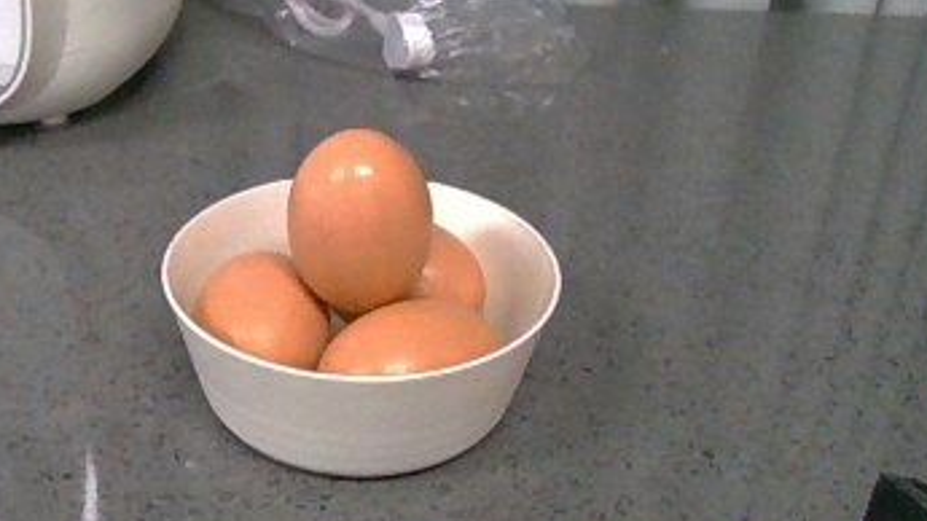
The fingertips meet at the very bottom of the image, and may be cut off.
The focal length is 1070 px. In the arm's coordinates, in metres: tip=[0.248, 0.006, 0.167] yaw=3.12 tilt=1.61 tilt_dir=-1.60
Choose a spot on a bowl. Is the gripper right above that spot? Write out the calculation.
Bowl: pixel (358, 414)
Spot straight below the gripper: below the image
Error right in the image ≈ 0.001 m
Error up in the image ≈ 0.157 m
Image right, in the arm's axes = (cos(yaw), sin(yaw)) = (cos(3.12), sin(3.12)) = (-1.000, 0.022)
Image up, in the arm's axes = (-sin(yaw), cos(yaw)) = (-0.022, -1.000)
Move = error right × image right + error up × image up = 0.001 × (-1.000, 0.022) + 0.157 × (-0.022, -1.000) = (-0.004, -0.157) m
Target = tip + move = (0.248, 0.006) + (-0.004, -0.157) = (0.244, -0.151) m
Distance to move = √((-0.004)² + (-0.157)²) = 0.157 m
Lined up (within 0.02 m)? 0.157 ≥ 0.02, so no
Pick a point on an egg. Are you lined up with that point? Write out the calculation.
Egg: pixel (358, 221)
Spot straight below the gripper: below the image
Error right in the image ≈ 0.002 m
Error up in the image ≈ 0.195 m
Image right, in the arm's axes = (cos(yaw), sin(yaw)) = (cos(3.12), sin(3.12)) = (-1.000, 0.022)
Image up, in the arm's axes = (-sin(yaw), cos(yaw)) = (-0.022, -1.000)
Move = error right × image right + error up × image up = 0.002 × (-1.000, 0.022) + 0.195 × (-0.022, -1.000) = (-0.006, -0.195) m
Target = tip + move = (0.248, 0.006) + (-0.006, -0.195) = (0.242, -0.189) m
Distance to move = √((-0.006)² + (-0.195)²) = 0.195 m
Lined up (within 0.02 m)? 0.195 ≥ 0.02, so no
